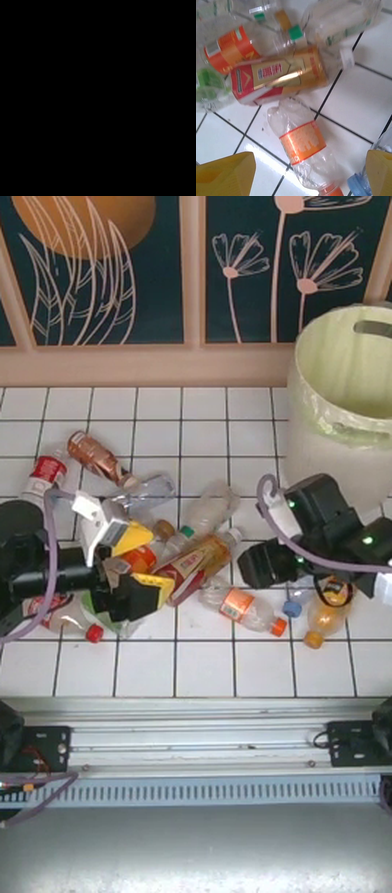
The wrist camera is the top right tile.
Input: Where does the red-and-gold bottle at (278, 78) sit relative to the end effector, in its frame, along all three axes? Reply in plain English.
Output: The arm brings its fingertips to the red-and-gold bottle at (278, 78) by translating the gripper 4.1 centimeters to the left, 0.0 centimeters up and 14.3 centimeters forward.
Input: How far do the fingertips need to slide left or right to match up with the orange-label bottle at (300, 142)? Reply in plain English.
Output: Centering the tool tip on the orange-label bottle at (300, 142) calls for a sideways translation of 1.0 centimeters to the left.
Input: From the tips of the fingers, how far forward along the approach axis is the orange-label bottle at (300, 142)? Reply in plain English.
Output: Looking down the gripper's axis, the fingertips are behind the orange-label bottle at (300, 142) by 9.2 centimeters.
